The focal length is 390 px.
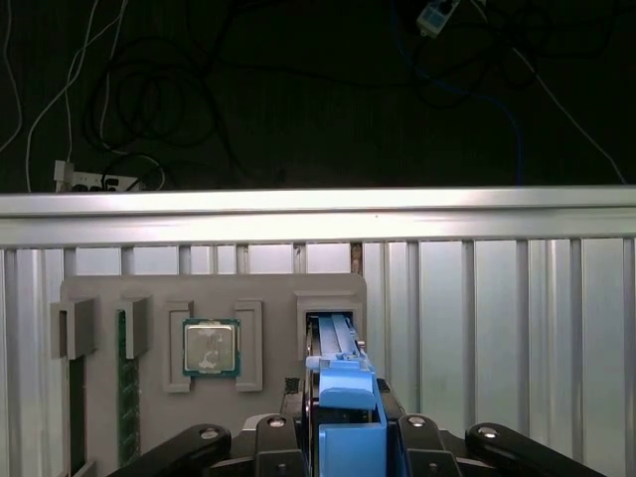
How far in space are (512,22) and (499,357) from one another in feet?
3.85

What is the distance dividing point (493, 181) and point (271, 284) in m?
1.03

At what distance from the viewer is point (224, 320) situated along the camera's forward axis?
10.10 inches

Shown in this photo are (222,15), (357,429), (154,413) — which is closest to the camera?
(357,429)

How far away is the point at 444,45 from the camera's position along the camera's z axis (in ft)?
3.63

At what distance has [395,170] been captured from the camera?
43.66 inches

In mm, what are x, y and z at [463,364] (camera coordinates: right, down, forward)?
(104, 86, 280)

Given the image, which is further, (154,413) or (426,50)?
(426,50)

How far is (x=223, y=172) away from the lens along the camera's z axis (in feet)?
3.59

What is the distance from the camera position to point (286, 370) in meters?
0.27

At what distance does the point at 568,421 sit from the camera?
11.14 inches

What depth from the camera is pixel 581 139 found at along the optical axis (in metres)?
1.13

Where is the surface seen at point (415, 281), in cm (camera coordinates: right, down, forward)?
(6.9, 2.7, 27.9)

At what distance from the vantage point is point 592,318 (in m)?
0.28

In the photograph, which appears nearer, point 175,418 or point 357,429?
point 357,429

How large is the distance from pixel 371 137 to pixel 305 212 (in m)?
0.89

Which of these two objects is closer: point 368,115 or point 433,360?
point 433,360

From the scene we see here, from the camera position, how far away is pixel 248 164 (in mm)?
1096

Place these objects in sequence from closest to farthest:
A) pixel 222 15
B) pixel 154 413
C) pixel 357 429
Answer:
1. pixel 357 429
2. pixel 154 413
3. pixel 222 15

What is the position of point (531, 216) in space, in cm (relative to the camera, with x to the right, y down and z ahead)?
(15.4, -2.0, 28.1)

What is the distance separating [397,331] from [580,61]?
1246 millimetres

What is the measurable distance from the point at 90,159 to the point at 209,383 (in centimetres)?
105.2

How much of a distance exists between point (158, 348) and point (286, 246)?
0.360 feet
